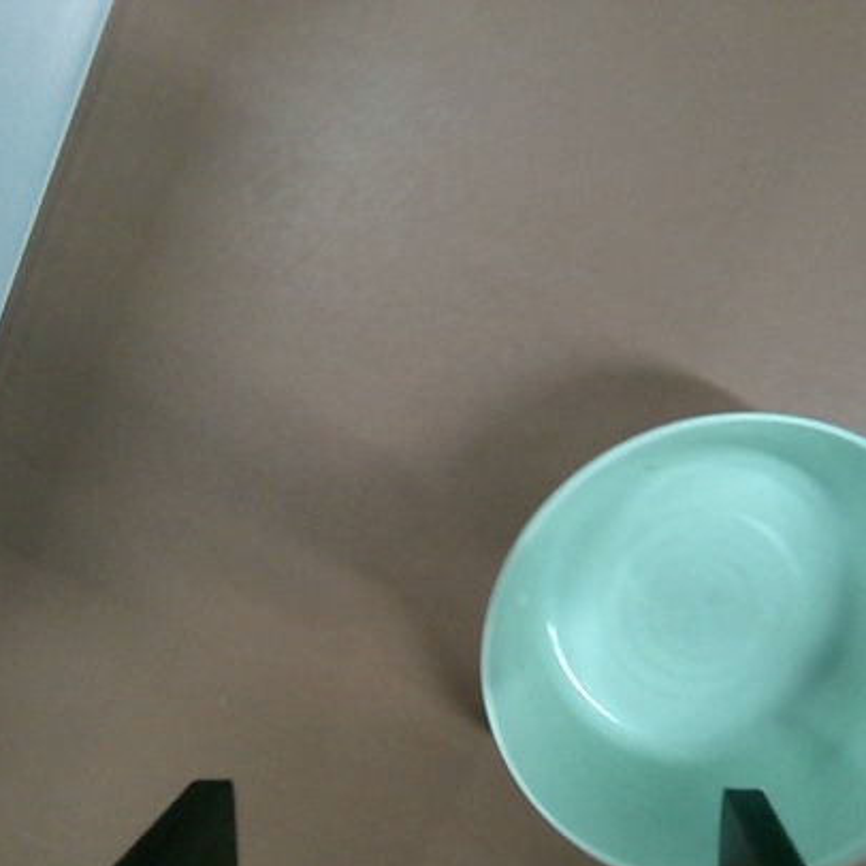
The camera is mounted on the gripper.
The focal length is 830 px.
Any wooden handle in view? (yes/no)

No.

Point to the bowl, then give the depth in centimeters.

<739, 640>, 22.6 centimeters

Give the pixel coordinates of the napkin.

Not in frame.

